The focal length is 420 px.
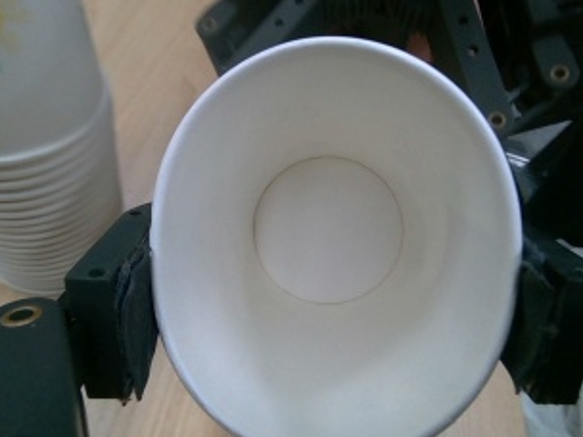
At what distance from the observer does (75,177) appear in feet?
0.500

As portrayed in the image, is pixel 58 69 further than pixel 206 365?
Yes

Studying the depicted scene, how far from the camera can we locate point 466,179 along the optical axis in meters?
0.088

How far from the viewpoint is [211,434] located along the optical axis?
188 millimetres

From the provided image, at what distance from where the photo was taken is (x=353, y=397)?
0.089 metres

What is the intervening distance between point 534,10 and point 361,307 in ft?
0.343

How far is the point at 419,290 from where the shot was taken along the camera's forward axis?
107 millimetres

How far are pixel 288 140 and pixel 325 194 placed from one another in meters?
0.028

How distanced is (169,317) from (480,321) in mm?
63

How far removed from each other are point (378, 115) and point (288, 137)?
1.02 inches

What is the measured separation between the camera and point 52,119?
0.130 metres

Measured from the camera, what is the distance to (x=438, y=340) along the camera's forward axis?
0.300 feet

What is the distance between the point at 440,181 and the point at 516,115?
61 millimetres

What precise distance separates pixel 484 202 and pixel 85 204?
149 millimetres

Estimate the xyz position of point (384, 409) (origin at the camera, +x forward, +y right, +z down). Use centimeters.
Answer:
(8.5, 1.9, 3.9)

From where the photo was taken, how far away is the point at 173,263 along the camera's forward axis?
3.40 inches

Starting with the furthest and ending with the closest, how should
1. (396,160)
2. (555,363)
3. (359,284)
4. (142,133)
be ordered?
(142,133)
(359,284)
(396,160)
(555,363)

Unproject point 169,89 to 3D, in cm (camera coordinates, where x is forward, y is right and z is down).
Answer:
(31.0, -9.2, -9.8)

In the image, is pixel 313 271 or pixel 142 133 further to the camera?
pixel 142 133

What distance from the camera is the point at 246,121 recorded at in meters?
0.093

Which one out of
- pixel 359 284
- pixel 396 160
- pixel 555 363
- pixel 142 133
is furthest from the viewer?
pixel 142 133

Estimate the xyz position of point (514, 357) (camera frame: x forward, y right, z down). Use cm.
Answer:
(8.3, 4.4, 2.7)

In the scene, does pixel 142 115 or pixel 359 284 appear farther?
pixel 142 115
